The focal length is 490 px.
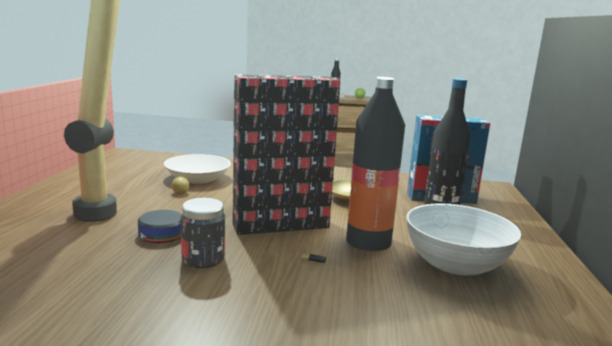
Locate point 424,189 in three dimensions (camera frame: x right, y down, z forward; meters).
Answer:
(0.283, 0.039, 1.173)

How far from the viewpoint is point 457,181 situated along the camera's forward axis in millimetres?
1058

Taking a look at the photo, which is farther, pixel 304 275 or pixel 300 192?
pixel 300 192

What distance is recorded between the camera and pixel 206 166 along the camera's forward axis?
1302mm

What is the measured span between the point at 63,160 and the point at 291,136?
0.682 meters

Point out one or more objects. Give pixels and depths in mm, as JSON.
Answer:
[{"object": "ball", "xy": [180, 185], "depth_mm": 1117}, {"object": "bowl", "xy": [461, 232], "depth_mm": 935}, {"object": "USB stick", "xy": [315, 258], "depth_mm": 851}, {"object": "box", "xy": [283, 152], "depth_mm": 919}]

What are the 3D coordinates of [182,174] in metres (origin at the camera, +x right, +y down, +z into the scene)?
(-0.292, 0.004, 1.169)

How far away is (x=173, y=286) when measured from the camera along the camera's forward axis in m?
0.750

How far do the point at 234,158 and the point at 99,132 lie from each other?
0.258 m

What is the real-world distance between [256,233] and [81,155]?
36.5 centimetres

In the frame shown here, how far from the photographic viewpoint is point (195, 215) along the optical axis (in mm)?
780

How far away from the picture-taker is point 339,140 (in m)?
2.787

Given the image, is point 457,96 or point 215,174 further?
point 215,174

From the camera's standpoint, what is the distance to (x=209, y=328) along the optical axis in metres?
0.655

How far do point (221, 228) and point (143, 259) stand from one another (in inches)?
5.82

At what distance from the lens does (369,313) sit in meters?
0.710

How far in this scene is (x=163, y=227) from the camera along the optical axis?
2.886 feet

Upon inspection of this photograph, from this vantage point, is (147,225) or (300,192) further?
(300,192)
